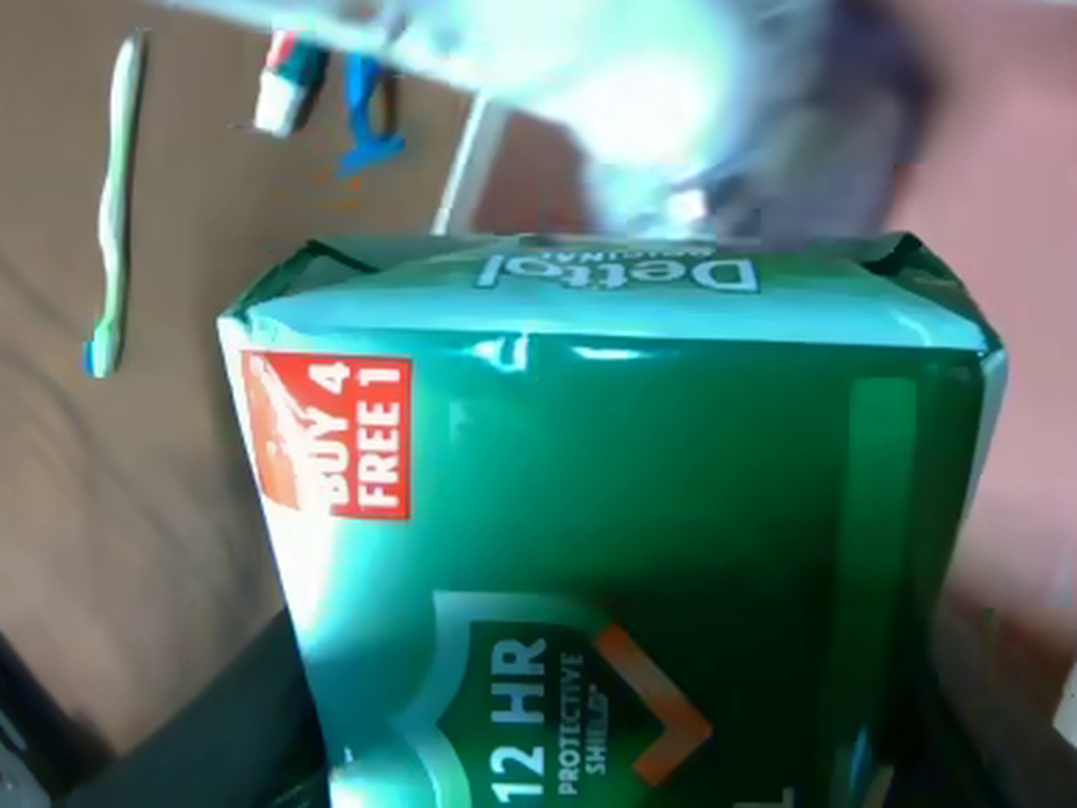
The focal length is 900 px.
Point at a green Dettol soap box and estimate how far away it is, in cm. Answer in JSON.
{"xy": [617, 448], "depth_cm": 6.1}
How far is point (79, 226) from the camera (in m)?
0.525
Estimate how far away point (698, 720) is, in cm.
6.8
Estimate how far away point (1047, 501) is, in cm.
25.4
